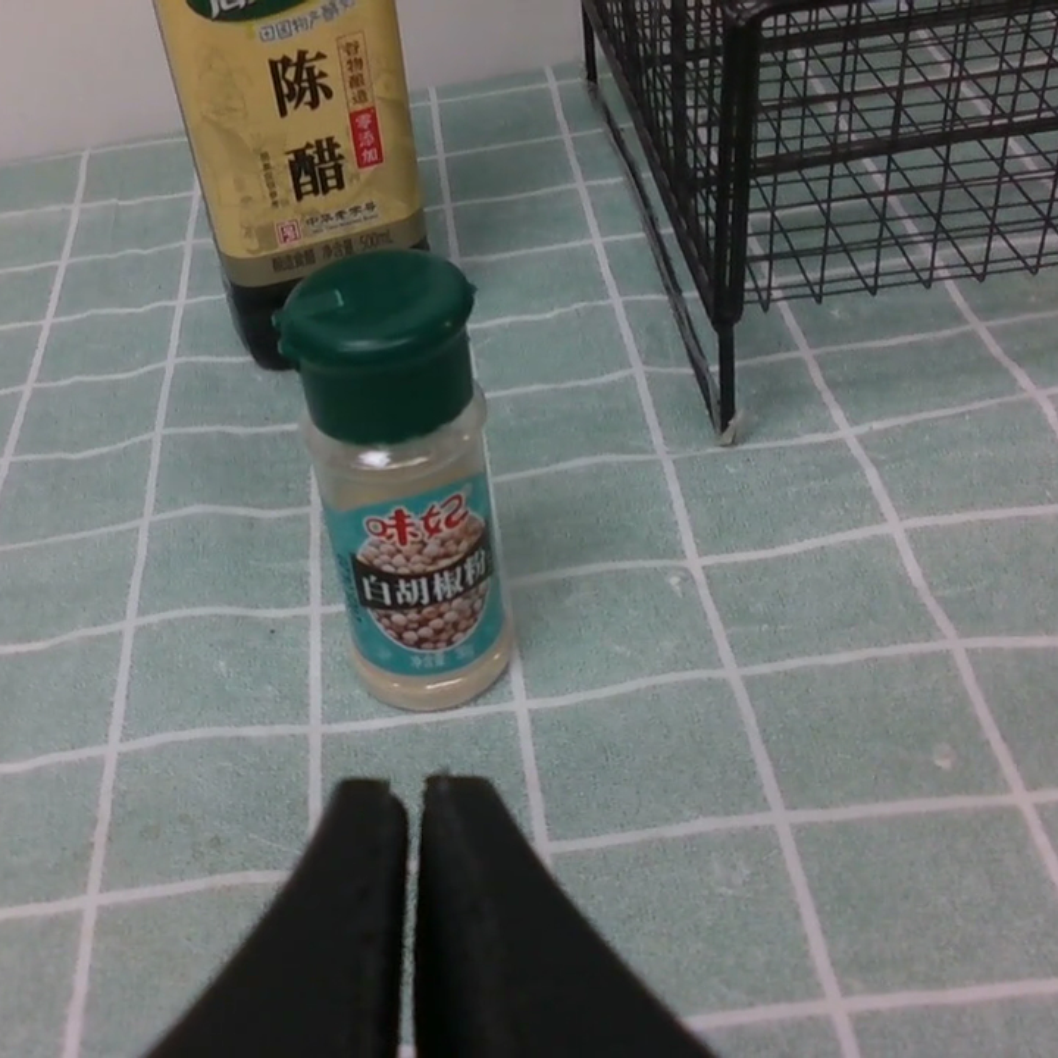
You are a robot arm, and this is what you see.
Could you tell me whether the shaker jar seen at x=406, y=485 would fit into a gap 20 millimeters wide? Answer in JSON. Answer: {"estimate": false}
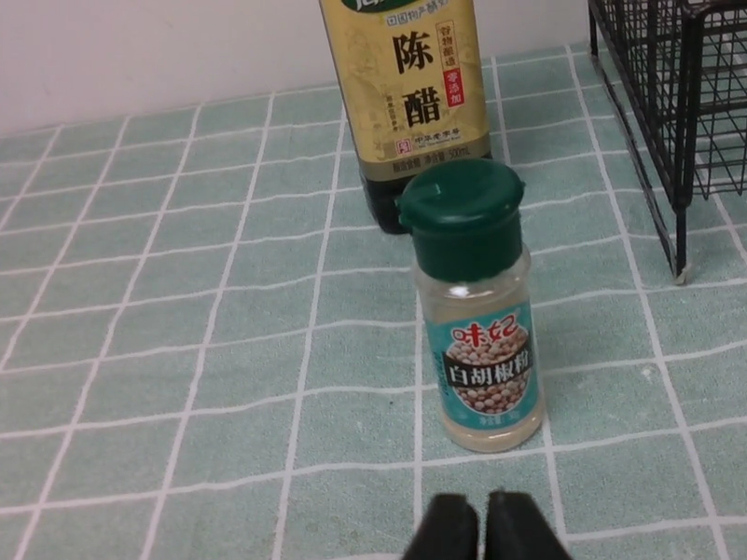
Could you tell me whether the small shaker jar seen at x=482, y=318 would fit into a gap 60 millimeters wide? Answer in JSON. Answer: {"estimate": true}
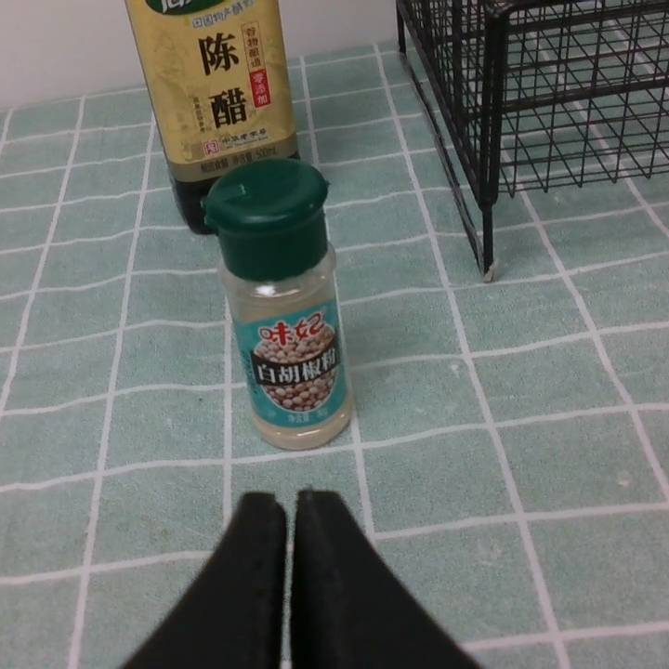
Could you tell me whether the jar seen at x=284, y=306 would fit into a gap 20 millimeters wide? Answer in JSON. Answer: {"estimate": false}
